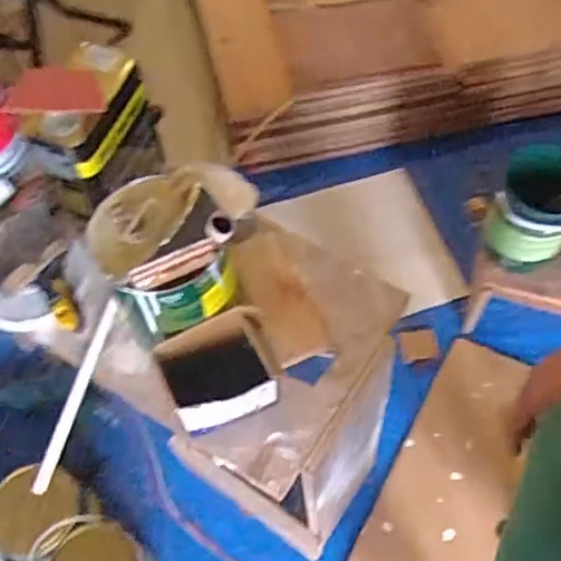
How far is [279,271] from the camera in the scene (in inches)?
36.92

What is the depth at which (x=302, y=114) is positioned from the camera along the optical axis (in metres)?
1.678

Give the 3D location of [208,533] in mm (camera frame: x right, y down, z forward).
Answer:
(-150, 524, 1315)

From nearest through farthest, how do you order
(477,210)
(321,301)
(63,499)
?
(321,301) < (63,499) < (477,210)

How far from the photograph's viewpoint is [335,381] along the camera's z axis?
87.8 cm

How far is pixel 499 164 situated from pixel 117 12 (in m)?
1.455

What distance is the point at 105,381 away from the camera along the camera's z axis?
90.2 cm

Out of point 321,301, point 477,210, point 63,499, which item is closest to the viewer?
point 321,301

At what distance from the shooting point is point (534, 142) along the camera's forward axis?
1.883 meters

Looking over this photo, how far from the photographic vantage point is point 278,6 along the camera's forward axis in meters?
1.852

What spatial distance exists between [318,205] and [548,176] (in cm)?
56.6

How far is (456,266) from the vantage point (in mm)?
1657

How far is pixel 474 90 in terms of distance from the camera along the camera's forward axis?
5.846ft

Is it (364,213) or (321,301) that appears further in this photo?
(364,213)

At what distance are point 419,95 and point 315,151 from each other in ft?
1.035

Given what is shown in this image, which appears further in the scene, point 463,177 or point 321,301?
point 463,177

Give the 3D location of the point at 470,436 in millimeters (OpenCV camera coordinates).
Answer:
(410, 338, 1372)

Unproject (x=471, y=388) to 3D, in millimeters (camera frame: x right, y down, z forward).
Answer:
(423, 240, 1414)

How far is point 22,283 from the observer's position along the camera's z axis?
0.913 metres

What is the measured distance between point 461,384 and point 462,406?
0.166ft

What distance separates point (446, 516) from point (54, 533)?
2.497 feet

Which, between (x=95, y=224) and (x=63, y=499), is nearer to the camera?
(x=95, y=224)

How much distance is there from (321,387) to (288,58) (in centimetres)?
136.6
